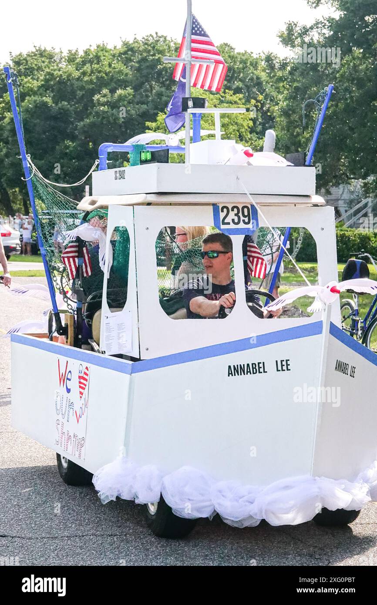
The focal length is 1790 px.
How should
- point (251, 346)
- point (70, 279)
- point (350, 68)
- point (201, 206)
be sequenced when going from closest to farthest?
1. point (251, 346)
2. point (201, 206)
3. point (70, 279)
4. point (350, 68)

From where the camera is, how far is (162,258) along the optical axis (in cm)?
1204

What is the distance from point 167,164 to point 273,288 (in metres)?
2.85

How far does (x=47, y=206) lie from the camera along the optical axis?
50.0ft

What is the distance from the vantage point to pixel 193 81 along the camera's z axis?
1487cm

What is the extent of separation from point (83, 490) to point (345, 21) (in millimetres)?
41628

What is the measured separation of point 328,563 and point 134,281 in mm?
2530

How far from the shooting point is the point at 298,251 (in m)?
13.2

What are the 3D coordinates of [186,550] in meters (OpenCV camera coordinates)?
(-0.01, 1.43, 10.30)

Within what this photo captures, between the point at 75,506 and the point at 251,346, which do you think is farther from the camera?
the point at 75,506

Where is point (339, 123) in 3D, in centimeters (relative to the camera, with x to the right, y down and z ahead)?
(455, -540, 5406)

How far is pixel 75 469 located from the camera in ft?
43.5

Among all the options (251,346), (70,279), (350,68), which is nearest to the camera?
(251,346)

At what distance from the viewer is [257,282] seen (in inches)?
514

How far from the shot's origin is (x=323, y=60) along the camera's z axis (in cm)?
5487

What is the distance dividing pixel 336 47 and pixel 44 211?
3872cm

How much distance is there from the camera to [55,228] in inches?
596

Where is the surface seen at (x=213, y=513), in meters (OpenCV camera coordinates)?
(0.14, 1.17, 9.93)

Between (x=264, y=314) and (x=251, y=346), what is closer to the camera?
(x=251, y=346)

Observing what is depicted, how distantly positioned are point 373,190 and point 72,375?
1755 inches

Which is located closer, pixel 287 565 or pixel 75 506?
pixel 287 565

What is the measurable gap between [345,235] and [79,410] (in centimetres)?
5588
